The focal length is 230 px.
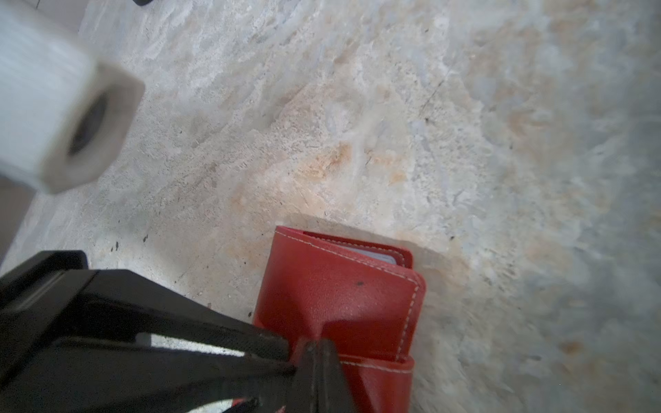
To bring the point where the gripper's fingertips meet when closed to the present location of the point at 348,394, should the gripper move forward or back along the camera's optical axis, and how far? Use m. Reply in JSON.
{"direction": "back", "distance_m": 0.028}

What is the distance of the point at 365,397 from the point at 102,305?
0.102 m

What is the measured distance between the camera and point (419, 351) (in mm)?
98

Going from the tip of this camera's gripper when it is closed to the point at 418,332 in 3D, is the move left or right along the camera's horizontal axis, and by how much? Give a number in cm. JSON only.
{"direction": "right", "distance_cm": 4.4}

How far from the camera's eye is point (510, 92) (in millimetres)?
99

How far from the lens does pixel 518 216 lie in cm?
9.1

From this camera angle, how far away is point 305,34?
16.0 cm

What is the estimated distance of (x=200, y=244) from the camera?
0.562 ft

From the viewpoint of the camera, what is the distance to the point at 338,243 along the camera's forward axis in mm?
118

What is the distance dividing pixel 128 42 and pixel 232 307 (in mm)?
365

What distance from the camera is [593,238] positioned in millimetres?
81

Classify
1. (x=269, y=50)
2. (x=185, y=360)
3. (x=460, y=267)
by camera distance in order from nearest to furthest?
(x=185, y=360), (x=460, y=267), (x=269, y=50)

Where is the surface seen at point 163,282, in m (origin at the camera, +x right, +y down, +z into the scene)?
(-0.123, 0.043, 0.183)

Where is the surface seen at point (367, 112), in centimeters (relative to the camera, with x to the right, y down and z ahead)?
(2.7, -5.7, 12.8)

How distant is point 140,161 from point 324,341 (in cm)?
25.2

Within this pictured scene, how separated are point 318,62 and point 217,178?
0.104 m

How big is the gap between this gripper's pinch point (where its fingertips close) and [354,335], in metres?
0.018

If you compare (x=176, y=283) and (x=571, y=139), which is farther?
(x=176, y=283)

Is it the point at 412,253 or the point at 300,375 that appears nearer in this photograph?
the point at 300,375

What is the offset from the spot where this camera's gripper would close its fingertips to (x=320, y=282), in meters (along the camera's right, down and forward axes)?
(0.002, -0.026, 0.008)

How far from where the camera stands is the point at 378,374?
8.3 cm

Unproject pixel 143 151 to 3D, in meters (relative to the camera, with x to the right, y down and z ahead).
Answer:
(-0.177, -0.068, 0.234)

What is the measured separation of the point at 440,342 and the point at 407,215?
51mm

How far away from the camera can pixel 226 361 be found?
80 mm

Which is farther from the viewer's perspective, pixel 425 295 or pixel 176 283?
pixel 176 283

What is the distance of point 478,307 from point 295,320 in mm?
76

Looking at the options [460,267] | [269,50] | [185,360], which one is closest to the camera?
[185,360]
